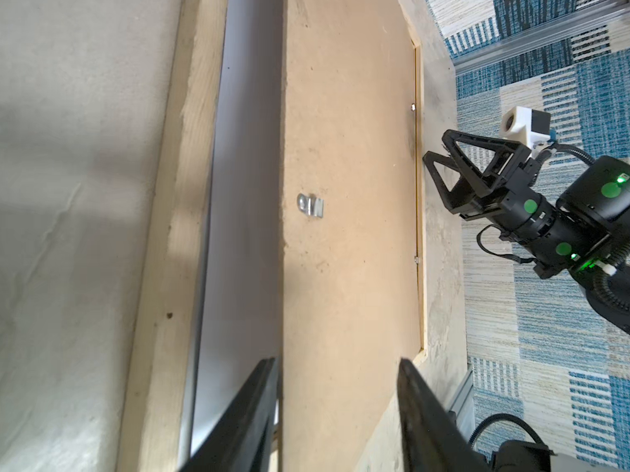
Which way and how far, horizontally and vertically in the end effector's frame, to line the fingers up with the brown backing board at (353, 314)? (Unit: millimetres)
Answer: 12 mm to the right, 52 mm down
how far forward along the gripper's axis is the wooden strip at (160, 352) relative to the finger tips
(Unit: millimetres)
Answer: roughly 24 mm
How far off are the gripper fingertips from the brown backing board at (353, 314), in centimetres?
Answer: roughly 9.5 cm
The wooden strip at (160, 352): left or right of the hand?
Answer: left
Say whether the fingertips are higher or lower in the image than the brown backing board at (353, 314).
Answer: lower
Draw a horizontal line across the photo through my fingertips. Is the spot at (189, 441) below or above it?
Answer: below
